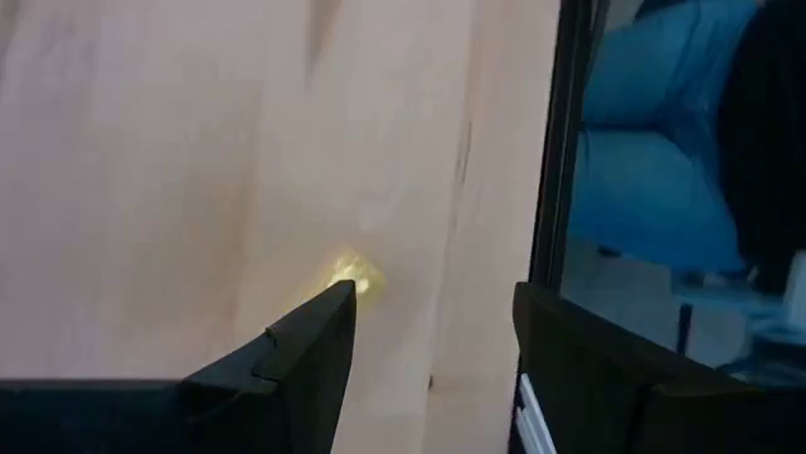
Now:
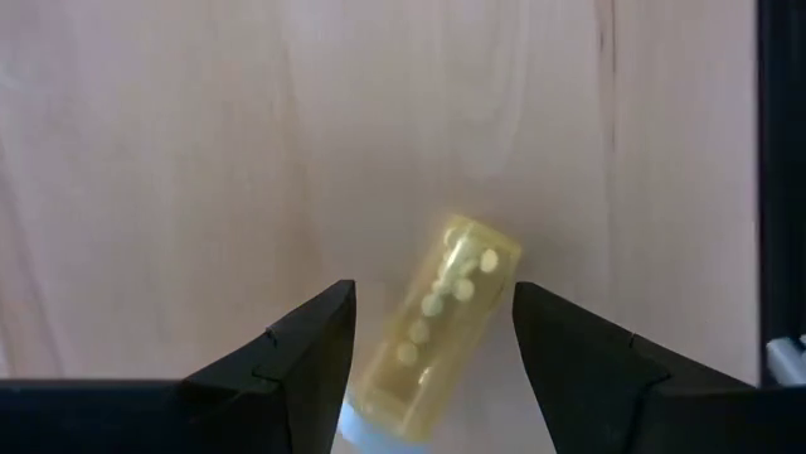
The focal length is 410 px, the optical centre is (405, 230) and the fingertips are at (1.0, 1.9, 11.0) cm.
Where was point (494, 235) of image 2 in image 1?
[370, 267]
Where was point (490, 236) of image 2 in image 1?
[367, 267]
